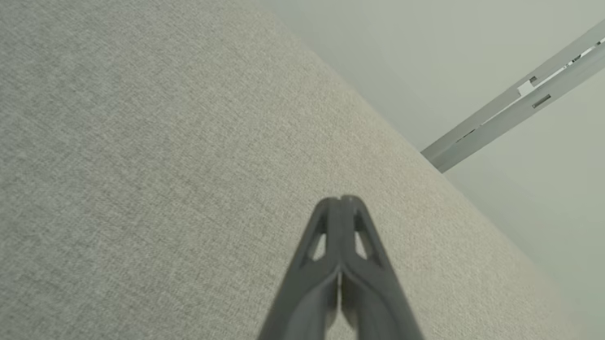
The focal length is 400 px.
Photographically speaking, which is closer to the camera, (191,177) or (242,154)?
(191,177)

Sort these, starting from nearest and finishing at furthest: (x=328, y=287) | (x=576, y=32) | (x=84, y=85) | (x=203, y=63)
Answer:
(x=328, y=287), (x=84, y=85), (x=203, y=63), (x=576, y=32)

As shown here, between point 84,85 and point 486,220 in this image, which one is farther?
point 486,220

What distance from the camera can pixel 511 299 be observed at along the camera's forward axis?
14.84 inches

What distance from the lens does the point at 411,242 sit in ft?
1.01

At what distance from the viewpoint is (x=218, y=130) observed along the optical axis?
240mm

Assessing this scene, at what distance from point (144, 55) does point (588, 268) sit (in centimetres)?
104.2

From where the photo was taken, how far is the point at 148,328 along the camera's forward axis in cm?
15.6

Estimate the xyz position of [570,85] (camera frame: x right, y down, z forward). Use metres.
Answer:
(0.482, -0.153, 0.687)

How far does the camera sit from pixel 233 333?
0.577 ft

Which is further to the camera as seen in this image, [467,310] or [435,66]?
[435,66]

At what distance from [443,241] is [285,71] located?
0.20 metres

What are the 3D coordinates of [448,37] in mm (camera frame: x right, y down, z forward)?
(254, -232, 686)

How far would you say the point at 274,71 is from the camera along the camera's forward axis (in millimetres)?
328

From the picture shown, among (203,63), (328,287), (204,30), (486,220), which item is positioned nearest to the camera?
(328,287)

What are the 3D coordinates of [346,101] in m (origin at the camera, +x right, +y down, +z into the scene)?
(0.043, -0.068, 0.393)

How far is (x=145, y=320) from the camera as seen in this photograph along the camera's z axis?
0.516 ft

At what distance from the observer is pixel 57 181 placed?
0.542ft

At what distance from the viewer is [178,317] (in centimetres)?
16.5

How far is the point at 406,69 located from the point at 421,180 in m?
0.39

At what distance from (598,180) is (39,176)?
937 millimetres

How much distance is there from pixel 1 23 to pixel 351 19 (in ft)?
1.94

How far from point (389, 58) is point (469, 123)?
0.690ft
